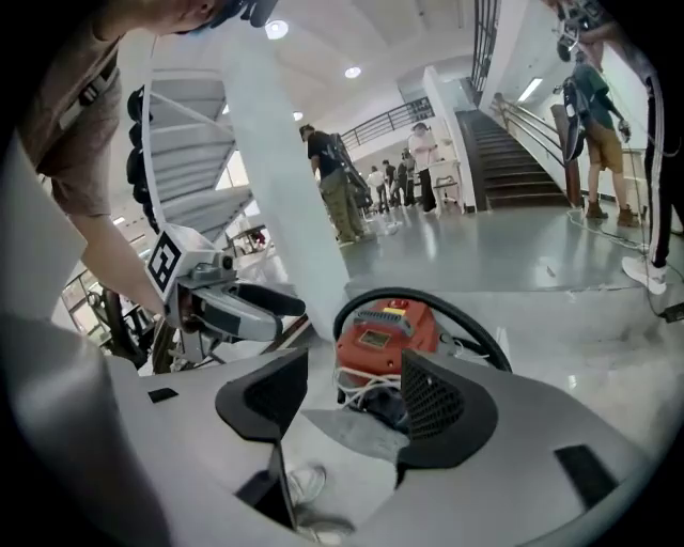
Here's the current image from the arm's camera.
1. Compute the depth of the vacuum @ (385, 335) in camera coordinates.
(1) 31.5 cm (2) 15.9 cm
(1) 31.5 cm
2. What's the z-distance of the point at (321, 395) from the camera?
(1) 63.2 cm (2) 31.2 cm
(1) 63.2 cm
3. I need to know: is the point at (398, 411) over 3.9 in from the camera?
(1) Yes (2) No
(1) Yes
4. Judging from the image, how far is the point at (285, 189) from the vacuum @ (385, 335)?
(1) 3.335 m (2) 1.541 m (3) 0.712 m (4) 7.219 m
(3) 0.712 m
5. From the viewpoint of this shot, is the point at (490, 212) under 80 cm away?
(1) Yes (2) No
(2) No
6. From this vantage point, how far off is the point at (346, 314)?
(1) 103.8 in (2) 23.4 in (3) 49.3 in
(2) 23.4 in
